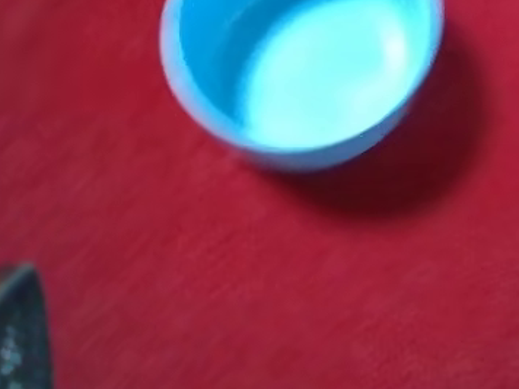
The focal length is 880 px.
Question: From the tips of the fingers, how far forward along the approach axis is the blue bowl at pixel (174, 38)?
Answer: ~25.4 centimeters

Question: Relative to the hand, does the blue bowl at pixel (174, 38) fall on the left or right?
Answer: left

